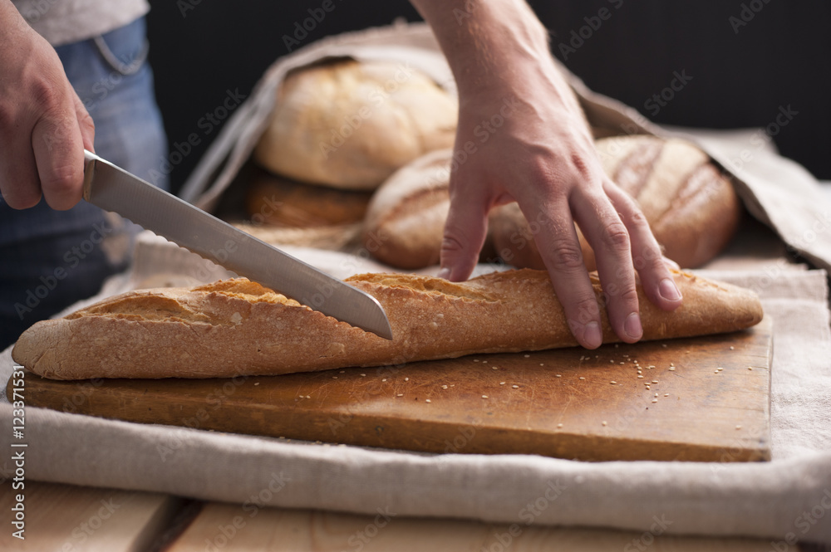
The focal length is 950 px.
Operator: How far does the wooden cutting board at (484, 403) lie from the point of view of this shot (inches)? Reply in plain English.
Robot: Close to 20.2 in.
Operator: How long would the baguette at (326, 344) be if I held it up to a ruler (inches)? Reply in plain English.
Robot: 16.7 in.
Operator: How far is the baguette at (326, 344) from where the picture was taken (inches)? Reply in plain English.
Robot: Depth: 21.1 in.
Operator: What is the distance between the camera and the serrated bread knife at (228, 245) (inches)? Reply in plain English.
Robot: Its depth is about 20.1 in.
